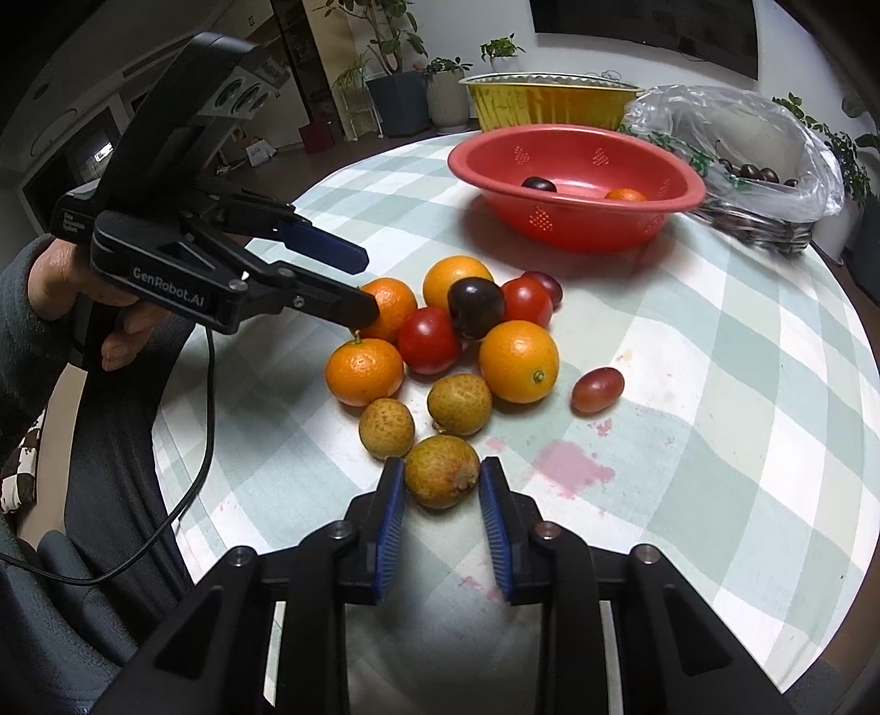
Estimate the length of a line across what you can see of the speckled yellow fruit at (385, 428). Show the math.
True size ≈ 2.3 cm
Endpoints: (358, 428), (414, 428)
Apparent size = 414 - 358 = 56 px
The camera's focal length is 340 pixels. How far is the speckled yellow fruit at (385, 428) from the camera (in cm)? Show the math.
Distance from the camera = focal length * true size / apparent size = 340 * 2.3 / 56 = 14.0 cm
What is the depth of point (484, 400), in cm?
13.6
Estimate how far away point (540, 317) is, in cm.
15.6
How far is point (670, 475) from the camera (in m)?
0.12
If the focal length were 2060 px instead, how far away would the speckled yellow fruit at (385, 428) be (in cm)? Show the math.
Distance from the camera = focal length * true size / apparent size = 2060 * 2.3 / 56 = 84.6 cm
